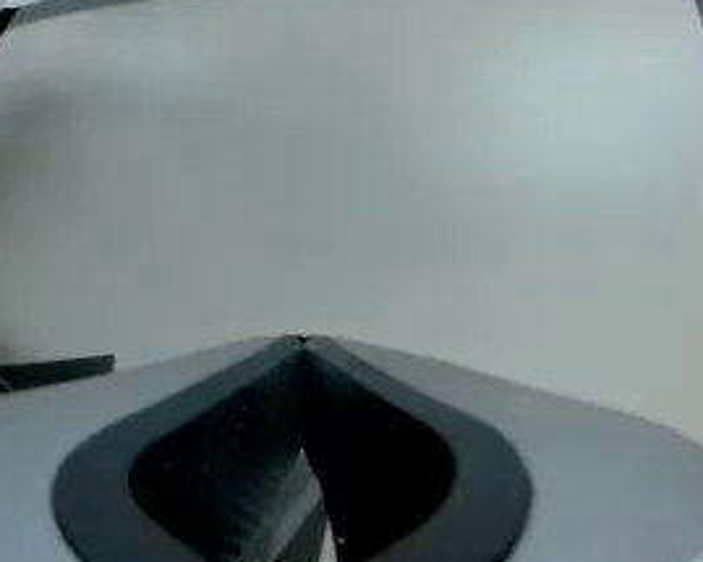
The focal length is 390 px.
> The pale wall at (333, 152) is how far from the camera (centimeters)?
Around 24.9 centimeters.
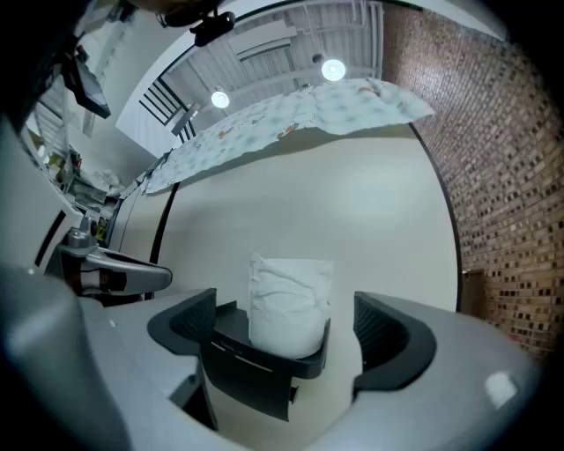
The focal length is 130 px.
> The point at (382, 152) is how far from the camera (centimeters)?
Around 21.0 centimeters.
